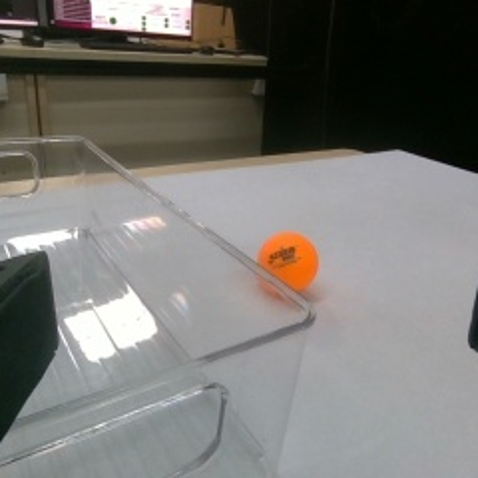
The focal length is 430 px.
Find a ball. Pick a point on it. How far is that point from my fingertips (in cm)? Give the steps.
Where the fingertips would meet: pixel (256, 268), depth: about 11.4 cm
Ball: pixel (287, 257), depth: about 27.0 cm
Ahead = object depth - fingertip depth = 27.0 - 11.4 = 15.6 cm
Right of the fingertips: about 3.3 cm
Down from the fingertips: about 0.4 cm
Total distance = sqrt(ahead^2 + right^2 + down^2) = sqrt(15.6^2 + 3.3^2 + 0.4^2) = 16.0 cm
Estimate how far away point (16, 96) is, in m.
1.380
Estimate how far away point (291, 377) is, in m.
0.139
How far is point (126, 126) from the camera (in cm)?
162.0
